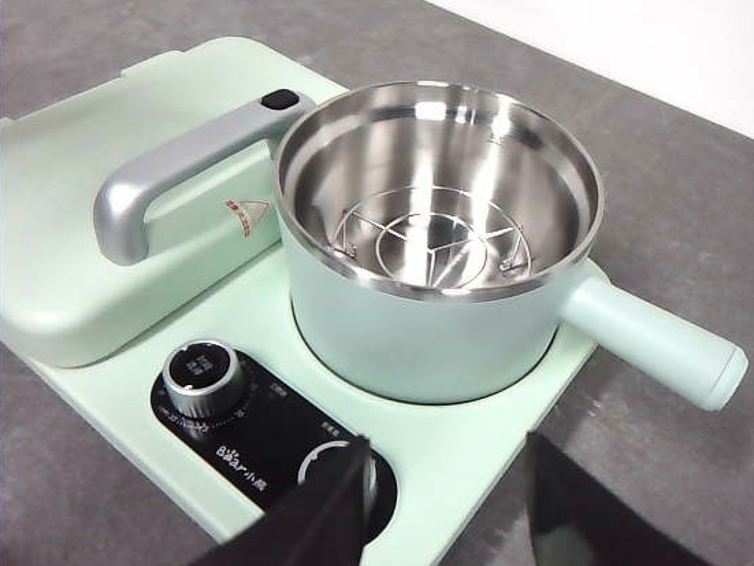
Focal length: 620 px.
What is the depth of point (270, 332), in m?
0.329
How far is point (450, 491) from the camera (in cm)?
28.3
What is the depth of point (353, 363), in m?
0.299
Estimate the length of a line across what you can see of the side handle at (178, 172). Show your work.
Actual size ≈ 12.8 cm
Endpoints: (97, 241), (280, 89)
Size in the image = sqrt((280 - 97)^2 + (241 - 89)^2) = 238 px
